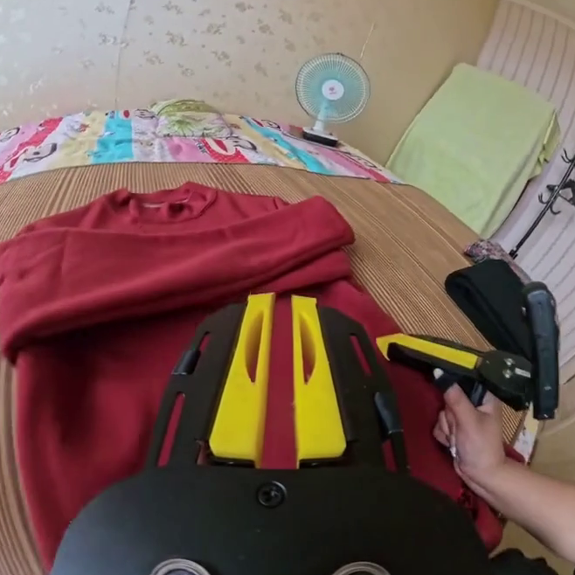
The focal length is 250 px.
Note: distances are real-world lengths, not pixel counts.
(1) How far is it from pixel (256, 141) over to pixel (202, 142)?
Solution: ~28.5 centimeters
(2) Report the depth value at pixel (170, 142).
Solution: ~80.1 centimeters
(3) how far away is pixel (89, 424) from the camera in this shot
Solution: ~15.6 centimeters
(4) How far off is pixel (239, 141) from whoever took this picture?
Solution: ~97.2 centimeters
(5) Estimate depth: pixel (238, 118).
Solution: ~130.0 centimeters
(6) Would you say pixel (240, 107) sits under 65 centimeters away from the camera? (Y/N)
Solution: N
